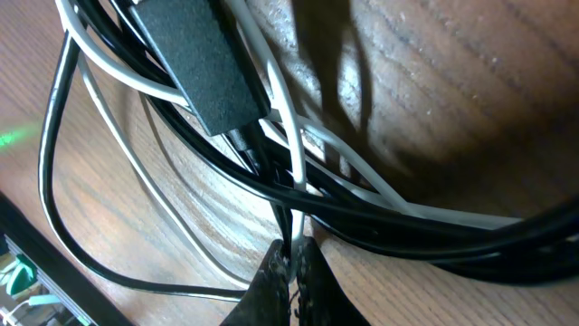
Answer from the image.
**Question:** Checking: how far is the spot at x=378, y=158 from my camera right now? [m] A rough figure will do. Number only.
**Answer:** 0.08

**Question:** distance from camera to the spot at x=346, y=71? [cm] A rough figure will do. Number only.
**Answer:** 7

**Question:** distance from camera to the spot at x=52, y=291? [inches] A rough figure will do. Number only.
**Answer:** 12

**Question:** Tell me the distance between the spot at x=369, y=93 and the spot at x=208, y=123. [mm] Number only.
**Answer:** 38

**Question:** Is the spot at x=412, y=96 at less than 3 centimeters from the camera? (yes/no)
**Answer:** No.

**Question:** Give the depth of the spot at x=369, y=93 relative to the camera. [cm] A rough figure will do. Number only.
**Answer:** 7

